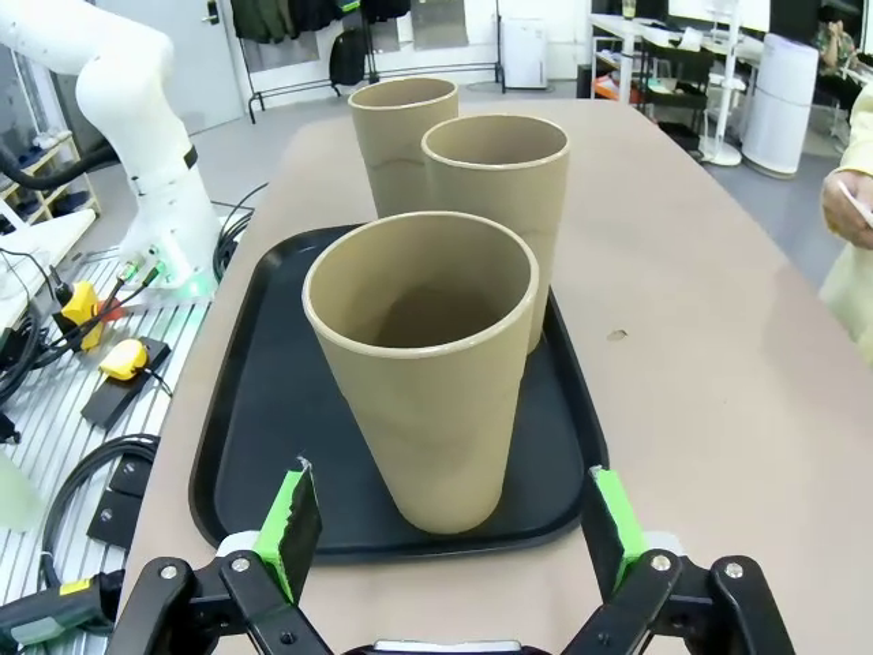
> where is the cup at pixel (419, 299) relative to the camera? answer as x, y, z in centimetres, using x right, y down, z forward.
(-1.0, -2.1, 23.3)
